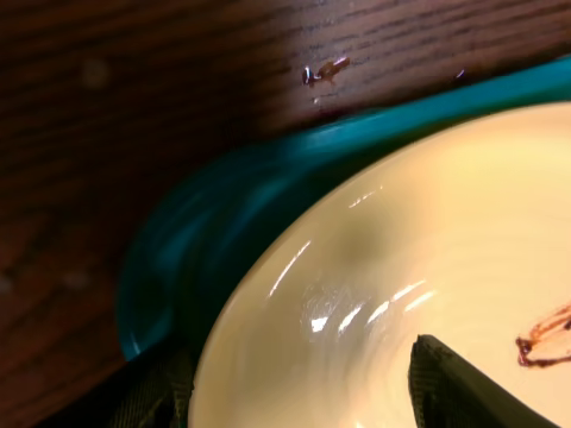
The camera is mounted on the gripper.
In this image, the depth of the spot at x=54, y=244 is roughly 0.11 meters.
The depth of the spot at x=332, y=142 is 0.10 meters.
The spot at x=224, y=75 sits 0.09 meters from the camera.
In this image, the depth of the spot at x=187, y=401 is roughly 0.10 meters.
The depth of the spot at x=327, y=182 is 0.10 meters.
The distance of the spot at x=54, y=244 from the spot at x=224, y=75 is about 0.06 meters.
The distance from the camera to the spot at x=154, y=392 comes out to 0.07 meters.
